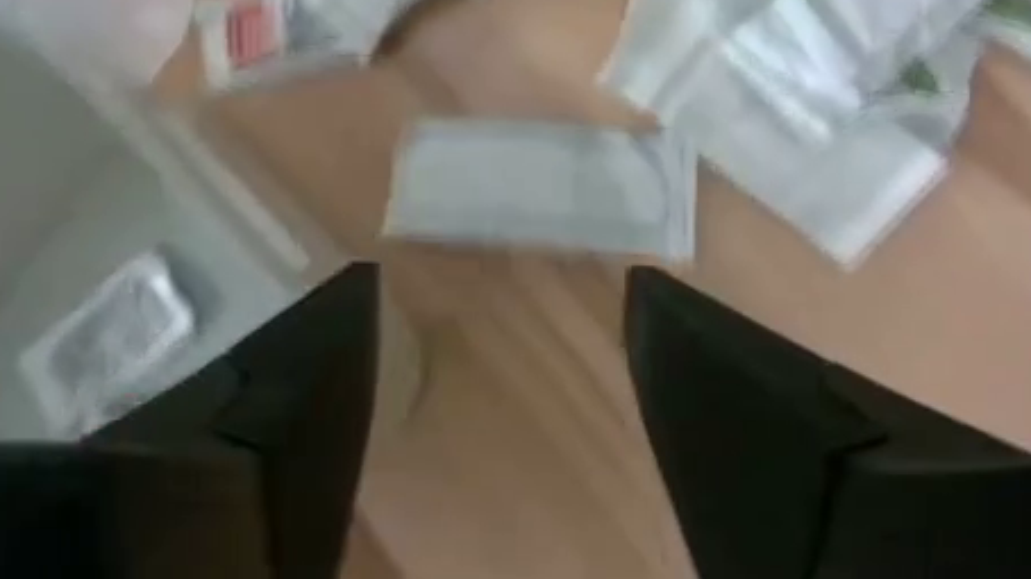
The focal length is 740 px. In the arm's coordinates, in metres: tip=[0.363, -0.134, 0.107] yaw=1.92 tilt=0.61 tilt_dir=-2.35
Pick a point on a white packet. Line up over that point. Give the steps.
White packet: pixel (539, 187)
Going straight down, the gripper lands at: (589, 317)
Offset right in the picture ~ -0.011 m
Offset up in the picture ~ 0.035 m
Picture right, in the arm's axes = (cos(yaw), sin(yaw)) = (cos(1.92), sin(1.92)) = (-0.342, 0.940)
Picture up, in the arm's axes = (-sin(yaw), cos(yaw)) = (-0.940, -0.342)
Move = offset right * picture right + offset up * picture up = -0.011 * (-0.342, 0.940) + 0.035 * (-0.940, -0.342) = (-0.029, -0.022) m
New position = tip + move = (0.363, -0.134) + (-0.029, -0.022) = (0.334, -0.156) m
Distance to move = sqrt((-0.029)**2 + (-0.022)**2) = 0.036 m
Lined up to begin with (within 0.02 m)? 0.036 >= 0.02, so no
